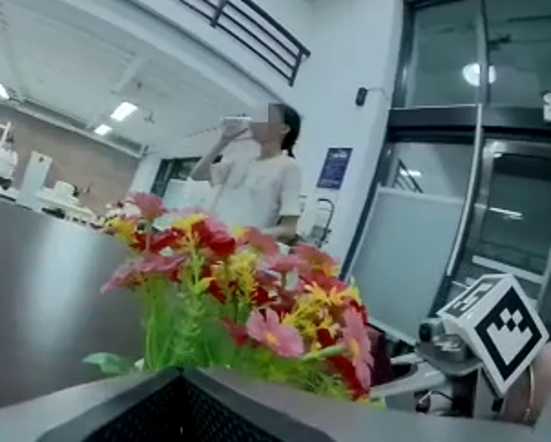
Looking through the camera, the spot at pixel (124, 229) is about 5.1 inches away.
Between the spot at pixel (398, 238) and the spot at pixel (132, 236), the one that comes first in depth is the spot at pixel (132, 236).
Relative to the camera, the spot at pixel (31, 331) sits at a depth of 7.9 inches.
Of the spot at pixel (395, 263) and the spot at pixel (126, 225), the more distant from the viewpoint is the spot at pixel (395, 263).
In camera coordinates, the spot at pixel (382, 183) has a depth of 114.6 inches.
